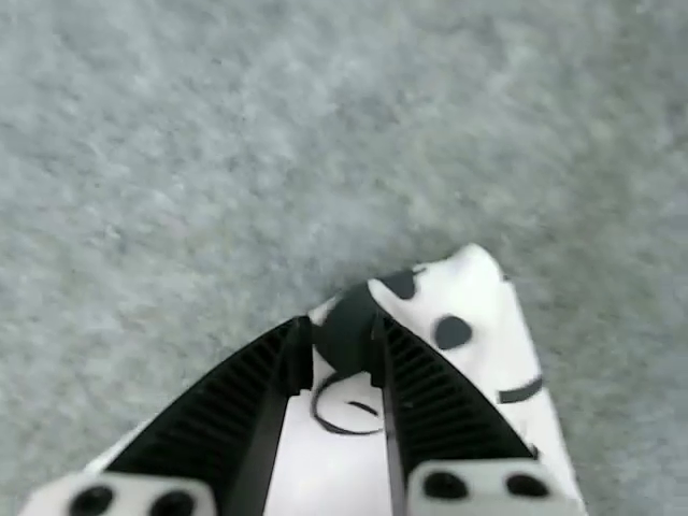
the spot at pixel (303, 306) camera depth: 154 millimeters
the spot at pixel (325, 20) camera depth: 124 millimeters
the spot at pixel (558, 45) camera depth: 130 millimeters
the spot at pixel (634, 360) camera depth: 167 millimeters
